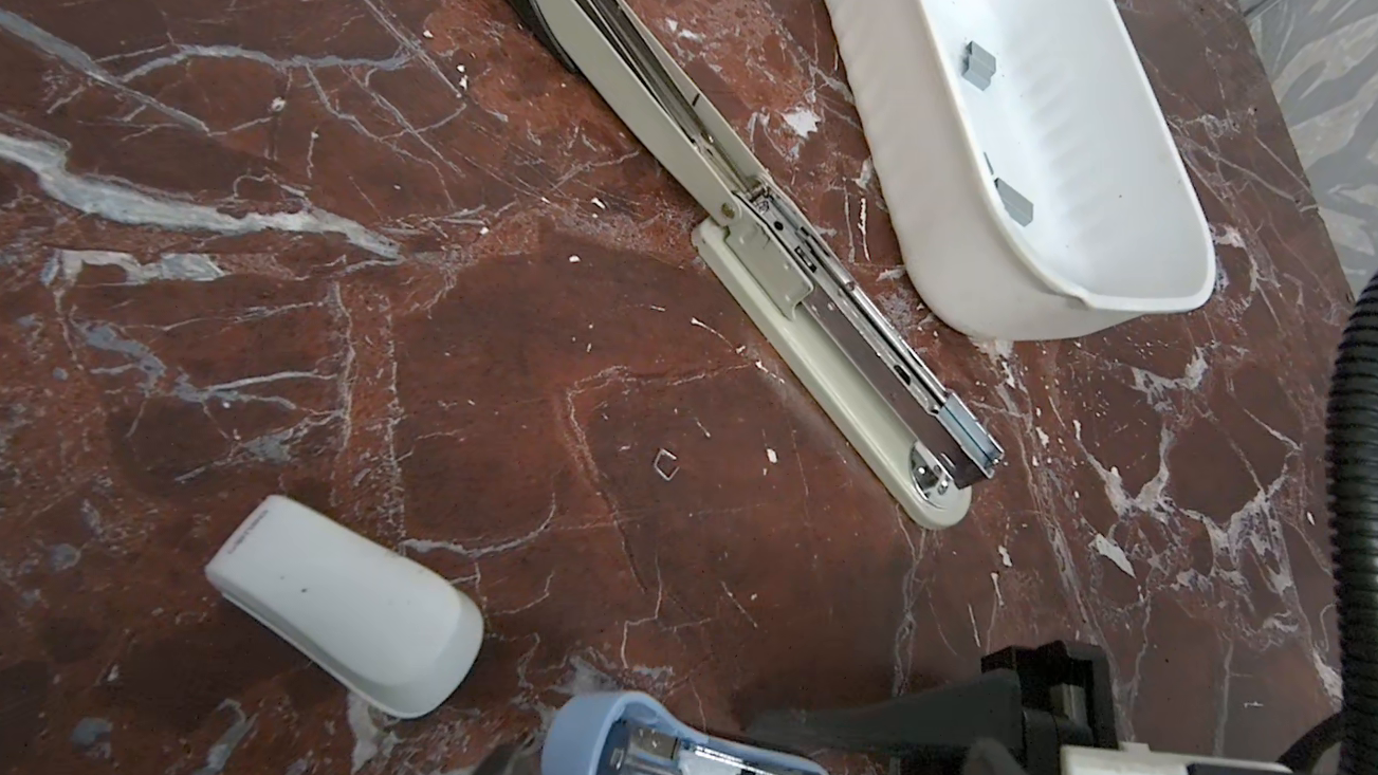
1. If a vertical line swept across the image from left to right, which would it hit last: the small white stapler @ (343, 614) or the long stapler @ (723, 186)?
the long stapler
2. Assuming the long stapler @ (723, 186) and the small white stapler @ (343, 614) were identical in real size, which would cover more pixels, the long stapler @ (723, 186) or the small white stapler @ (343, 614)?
the small white stapler
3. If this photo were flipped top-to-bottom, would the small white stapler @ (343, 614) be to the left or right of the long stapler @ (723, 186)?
left
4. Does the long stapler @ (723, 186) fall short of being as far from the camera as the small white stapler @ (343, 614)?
no
